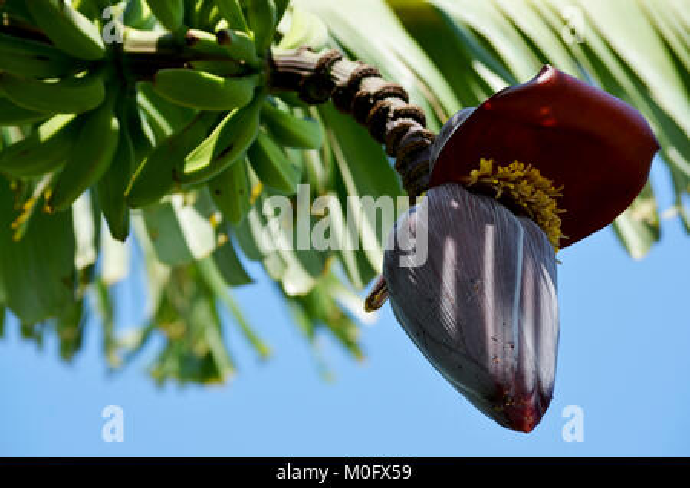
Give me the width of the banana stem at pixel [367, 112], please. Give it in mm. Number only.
41

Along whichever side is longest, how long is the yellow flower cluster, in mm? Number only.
80

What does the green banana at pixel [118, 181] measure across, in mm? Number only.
24

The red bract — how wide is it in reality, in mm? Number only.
138

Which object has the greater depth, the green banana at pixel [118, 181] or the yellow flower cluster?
green banana

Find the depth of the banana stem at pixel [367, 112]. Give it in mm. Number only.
1011

